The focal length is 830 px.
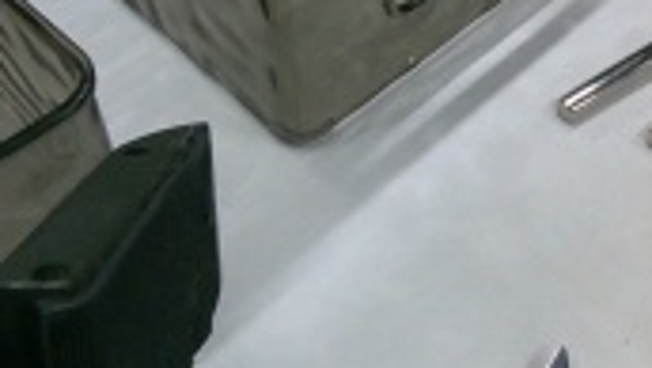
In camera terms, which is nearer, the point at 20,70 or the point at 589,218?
the point at 20,70

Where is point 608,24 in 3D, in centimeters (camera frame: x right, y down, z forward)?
(9.5, -5.3, 26.5)

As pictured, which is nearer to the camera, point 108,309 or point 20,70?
point 108,309

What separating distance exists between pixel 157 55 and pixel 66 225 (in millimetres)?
192

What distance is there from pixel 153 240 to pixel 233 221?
14.9 centimetres

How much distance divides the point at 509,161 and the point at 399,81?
1.71 inches

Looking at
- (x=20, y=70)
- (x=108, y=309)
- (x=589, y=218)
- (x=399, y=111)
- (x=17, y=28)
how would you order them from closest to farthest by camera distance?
(x=108, y=309)
(x=17, y=28)
(x=20, y=70)
(x=589, y=218)
(x=399, y=111)

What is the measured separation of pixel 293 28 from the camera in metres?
0.199

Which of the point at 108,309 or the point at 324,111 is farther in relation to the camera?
the point at 324,111

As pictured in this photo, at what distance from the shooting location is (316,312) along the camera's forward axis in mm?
213

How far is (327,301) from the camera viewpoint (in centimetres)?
21.4

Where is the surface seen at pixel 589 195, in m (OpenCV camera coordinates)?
(0.075, 0.003, 0.229)

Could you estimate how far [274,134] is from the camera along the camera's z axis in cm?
24.4

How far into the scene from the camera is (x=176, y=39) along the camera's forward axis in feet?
0.845

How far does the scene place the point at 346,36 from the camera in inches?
8.44

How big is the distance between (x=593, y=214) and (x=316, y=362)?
8.6 centimetres

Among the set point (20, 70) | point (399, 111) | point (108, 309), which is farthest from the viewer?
point (399, 111)

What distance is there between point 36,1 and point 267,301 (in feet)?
0.445

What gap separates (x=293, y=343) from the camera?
208 mm

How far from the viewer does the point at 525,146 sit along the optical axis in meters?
0.239

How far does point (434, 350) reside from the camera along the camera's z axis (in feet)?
0.675

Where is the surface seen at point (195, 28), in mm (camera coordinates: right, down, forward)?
(-37, -45, 239)

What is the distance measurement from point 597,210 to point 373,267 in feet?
0.214
